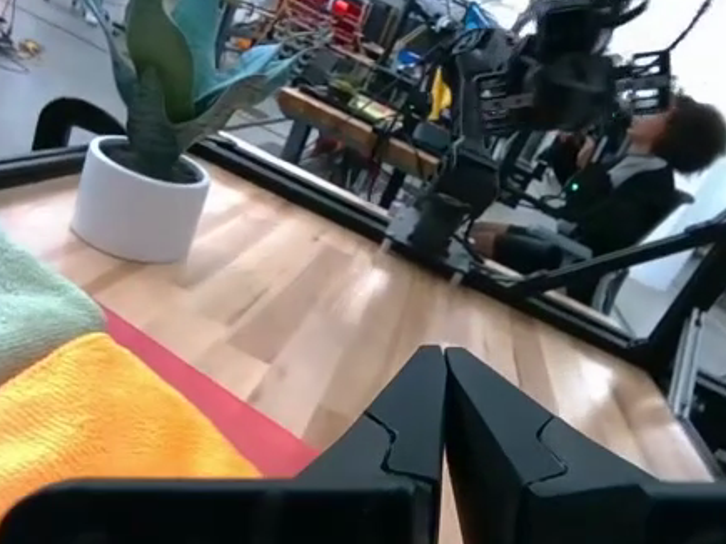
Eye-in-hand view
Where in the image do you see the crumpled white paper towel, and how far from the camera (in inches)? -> I can't see the crumpled white paper towel here.
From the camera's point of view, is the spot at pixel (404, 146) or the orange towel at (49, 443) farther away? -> The spot at pixel (404, 146)
